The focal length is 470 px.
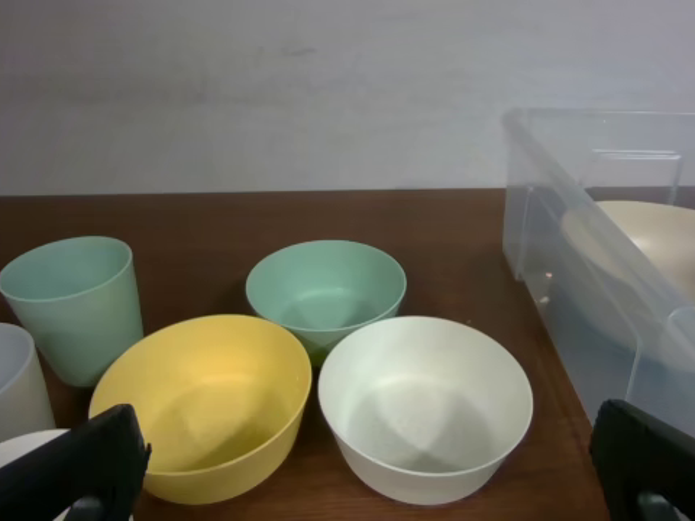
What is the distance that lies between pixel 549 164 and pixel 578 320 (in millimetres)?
107

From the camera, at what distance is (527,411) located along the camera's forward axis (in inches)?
9.92

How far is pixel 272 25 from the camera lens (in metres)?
0.525

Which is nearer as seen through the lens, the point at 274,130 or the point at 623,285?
the point at 623,285

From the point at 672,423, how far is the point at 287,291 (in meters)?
0.281

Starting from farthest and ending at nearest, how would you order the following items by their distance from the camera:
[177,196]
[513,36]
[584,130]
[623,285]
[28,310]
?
[177,196] > [513,36] > [584,130] > [28,310] > [623,285]

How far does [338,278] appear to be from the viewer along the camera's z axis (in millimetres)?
416

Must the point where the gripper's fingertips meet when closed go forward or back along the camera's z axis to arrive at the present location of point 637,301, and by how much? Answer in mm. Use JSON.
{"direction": "forward", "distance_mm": 107}

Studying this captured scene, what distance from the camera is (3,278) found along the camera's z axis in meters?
0.302

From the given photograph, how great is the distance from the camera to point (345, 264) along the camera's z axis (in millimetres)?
410

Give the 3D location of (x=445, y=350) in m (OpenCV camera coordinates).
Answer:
(0.066, 0.061, 0.312)

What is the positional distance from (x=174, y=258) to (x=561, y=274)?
0.362m

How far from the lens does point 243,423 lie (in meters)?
0.302

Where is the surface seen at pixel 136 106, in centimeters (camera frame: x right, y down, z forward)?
(-24.9, -18.3, 57.0)

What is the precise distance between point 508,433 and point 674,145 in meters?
0.344

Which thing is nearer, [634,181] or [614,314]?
[614,314]

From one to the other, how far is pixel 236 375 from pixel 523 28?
48.3 centimetres

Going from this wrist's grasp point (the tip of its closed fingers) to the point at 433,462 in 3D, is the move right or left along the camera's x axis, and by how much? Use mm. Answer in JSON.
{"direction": "right", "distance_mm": 47}

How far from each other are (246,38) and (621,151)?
0.414 meters

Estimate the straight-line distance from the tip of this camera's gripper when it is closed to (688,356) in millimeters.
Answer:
146

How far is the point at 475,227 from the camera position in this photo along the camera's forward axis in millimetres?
530

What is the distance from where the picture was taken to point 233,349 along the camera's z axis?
1.060 feet

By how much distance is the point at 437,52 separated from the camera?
21.18 inches

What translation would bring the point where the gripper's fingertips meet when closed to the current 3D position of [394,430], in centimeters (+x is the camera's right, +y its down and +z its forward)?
(2.6, 7.3, 19.9)

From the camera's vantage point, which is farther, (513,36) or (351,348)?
(513,36)

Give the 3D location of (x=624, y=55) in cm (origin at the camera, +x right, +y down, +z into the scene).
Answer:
(33.1, -24.5, 53.9)

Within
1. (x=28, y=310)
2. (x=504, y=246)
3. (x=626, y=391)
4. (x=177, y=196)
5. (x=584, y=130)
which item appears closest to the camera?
(x=626, y=391)
